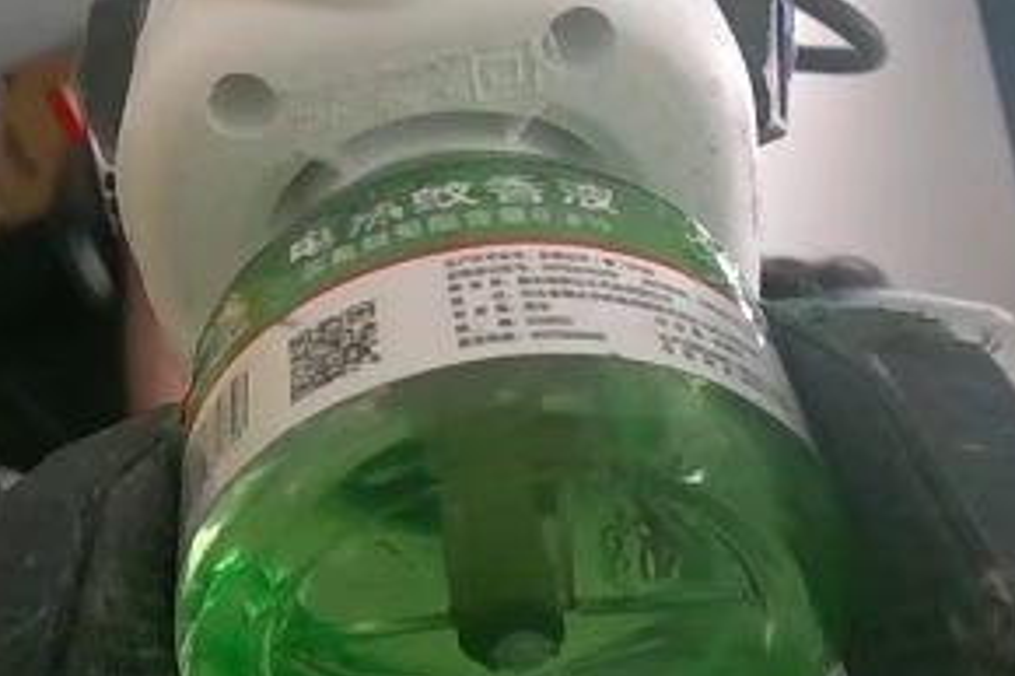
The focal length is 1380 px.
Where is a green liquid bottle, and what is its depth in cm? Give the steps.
Pixel: (509, 586)
Edges: (187, 497), (831, 497)
Apparent size = 831 - 187 = 644 px
True size ≈ 3.8 cm
Depth = focal length × true size / apparent size = 1380 × 3.8 / 644 = 8.1 cm
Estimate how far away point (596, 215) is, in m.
0.089
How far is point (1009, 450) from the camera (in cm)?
7.6
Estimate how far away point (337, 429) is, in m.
0.076
